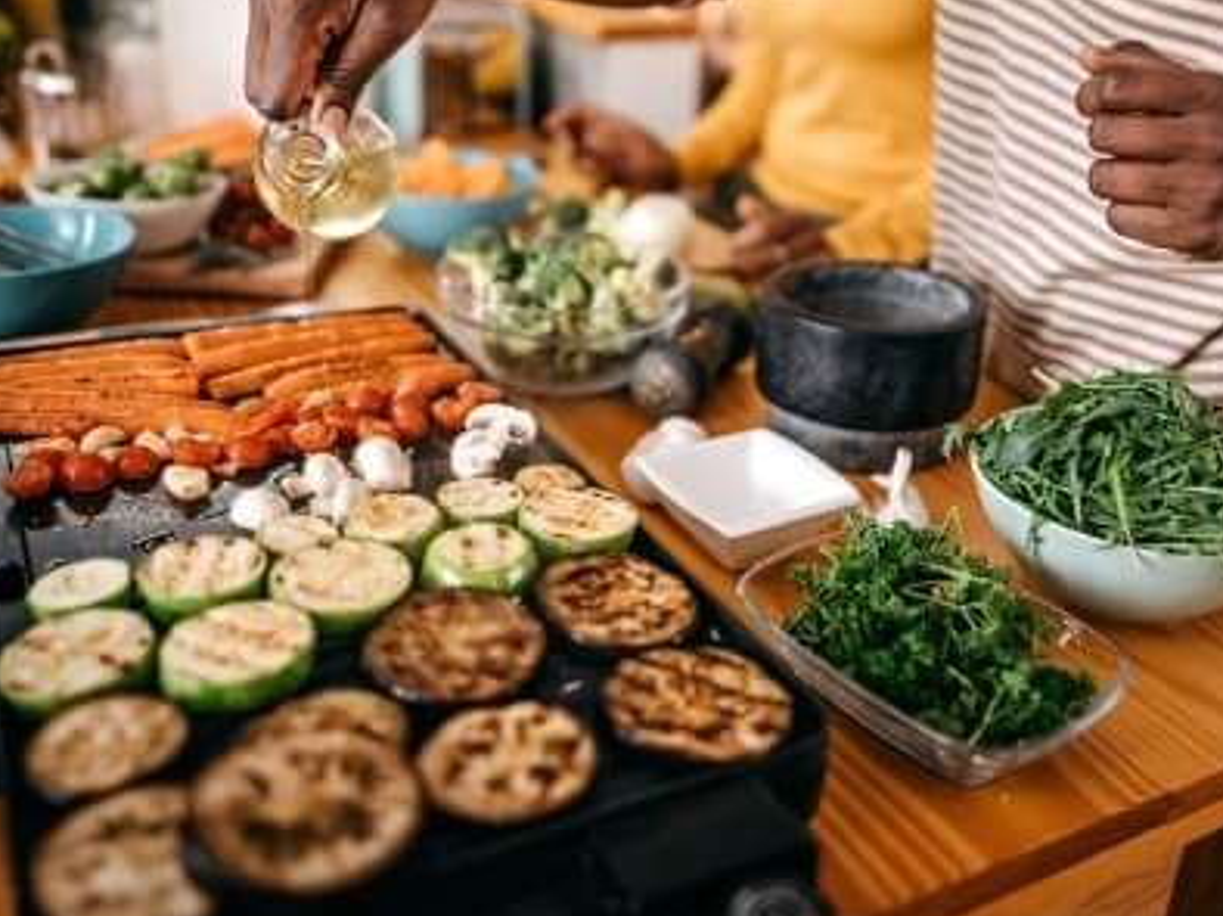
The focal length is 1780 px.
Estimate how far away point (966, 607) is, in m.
0.878
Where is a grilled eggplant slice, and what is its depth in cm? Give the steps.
Position in the image: (308, 811)
Edge pixels: (197, 821), (420, 802)
Size in pixels = sqrt((420 - 197)**2 + (821 - 802)**2) = 224 px
Actual size ~ 9.2 cm
Depth = focal length * actual size / size in pixels = 1780 * 9.2 / 224 = 73.1 cm
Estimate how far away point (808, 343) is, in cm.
106.2
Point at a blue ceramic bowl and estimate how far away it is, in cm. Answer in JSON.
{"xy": [4, 287], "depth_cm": 118.2}
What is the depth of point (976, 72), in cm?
127.5
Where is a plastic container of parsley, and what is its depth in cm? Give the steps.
Position in the image: (932, 647)
Edge pixels: (746, 572), (1103, 715)
Size in pixels = sqrt((1103 - 746)**2 + (715 - 572)**2) = 385 px
Actual size ~ 18.8 cm
Depth = focal length * actual size / size in pixels = 1780 * 18.8 / 385 = 86.9 cm
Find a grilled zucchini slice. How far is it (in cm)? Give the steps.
Position in the image: (103, 746)
Edge pixels: (26, 771), (187, 718)
Size in pixels = sqrt((187 - 26)**2 + (771 - 718)**2) = 169 px
Actual size ~ 7.3 cm
Depth = focal length * actual size / size in pixels = 1780 * 7.3 / 169 = 76.9 cm
